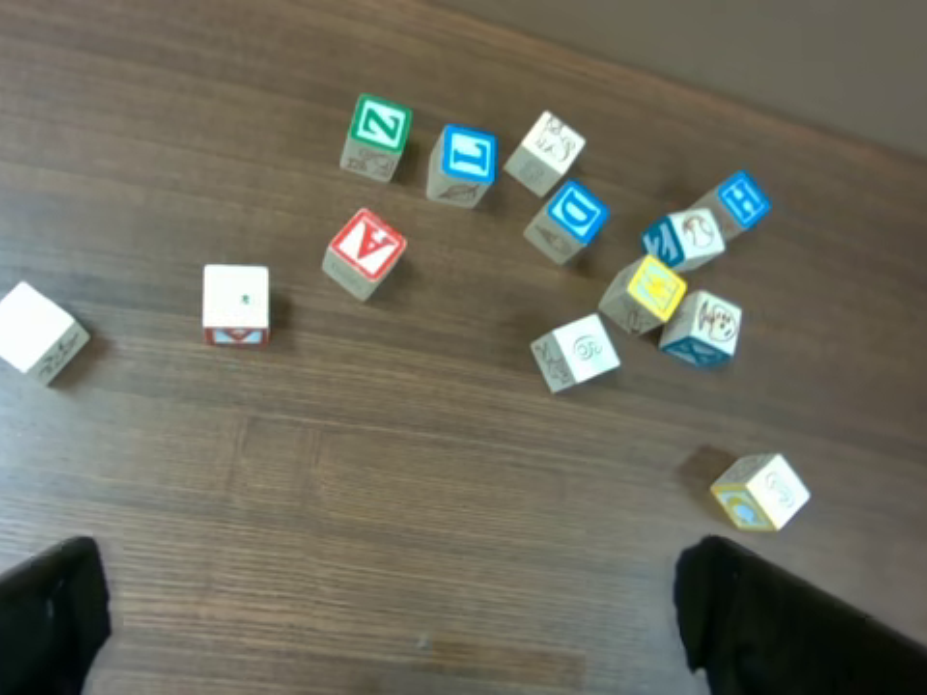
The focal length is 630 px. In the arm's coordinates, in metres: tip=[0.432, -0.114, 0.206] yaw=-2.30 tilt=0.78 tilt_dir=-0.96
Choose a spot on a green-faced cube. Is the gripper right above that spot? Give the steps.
Green-faced cube: pixel (379, 136)
Spot straight below the gripper: (296, 549)
Error right in the picture: about 0.028 m
Error up in the picture: about 0.209 m
Picture right, in the arm's axes = (cos(yaw), sin(yaw)) = (cos(-2.30), sin(-2.30)) = (-0.666, -0.746)
Picture up, in the arm's axes = (-sin(yaw), cos(yaw)) = (0.746, -0.666)
Move = error right * picture right + error up * picture up = 0.028 * (-0.666, -0.746) + 0.209 * (0.746, -0.666) = (0.137, -0.160) m
Target = tip + move = (0.432, -0.114) + (0.137, -0.160) = (0.569, -0.274) m
Length of the move = sqrt(0.137^2 + (-0.160)^2) = 0.211 m
Lined up (within 0.02 m)? 0.211 >= 0.02, so no
